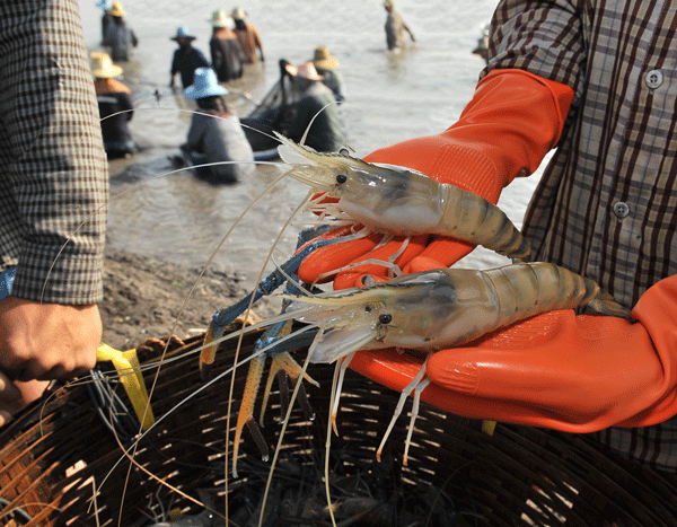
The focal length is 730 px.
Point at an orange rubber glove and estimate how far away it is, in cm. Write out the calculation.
Pixel: (462, 163)
Endpoints: (308, 282), (561, 84)
Apparent size = √((561 − 308)² + (282 − 84)²) = 321 px
Physical size ≈ 23.8 cm
Distance = focal length × physical size ÷ apparent size = 730 × 23.8 ÷ 321 = 54.1 cm
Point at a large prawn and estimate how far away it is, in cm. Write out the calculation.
Pixel: (374, 212)
Endpoints: (201, 358), (451, 185)
Apparent size = √((451 − 201)² + (358 − 185)²) = 304 px
Physical size ≈ 21.7 cm
Distance = focal length × physical size ÷ apparent size = 730 × 21.7 ÷ 304 = 52.1 cm
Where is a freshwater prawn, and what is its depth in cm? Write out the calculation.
Pixel: (437, 314)
Endpoints: (271, 344), (596, 283)
Apparent size = √((596 − 271)² + (344 − 283)²) = 331 px
Physical size ≈ 20.3 cm
Distance = focal length × physical size ÷ apparent size = 730 × 20.3 ÷ 331 = 44.8 cm
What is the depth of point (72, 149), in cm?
53.7
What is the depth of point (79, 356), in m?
0.541
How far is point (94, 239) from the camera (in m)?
0.549
